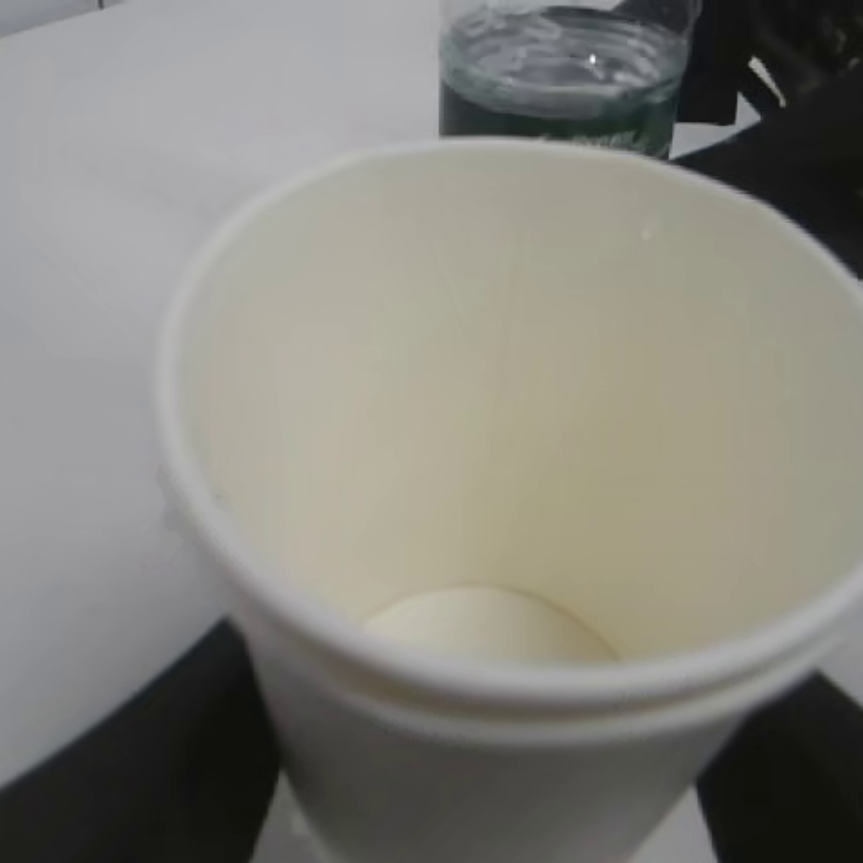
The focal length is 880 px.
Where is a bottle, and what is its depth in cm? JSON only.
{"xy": [581, 71], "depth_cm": 20.6}
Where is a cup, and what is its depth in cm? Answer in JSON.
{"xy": [542, 435], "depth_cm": 14.1}
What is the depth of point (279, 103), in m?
0.388
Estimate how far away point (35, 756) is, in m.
0.154
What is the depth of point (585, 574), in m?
0.156
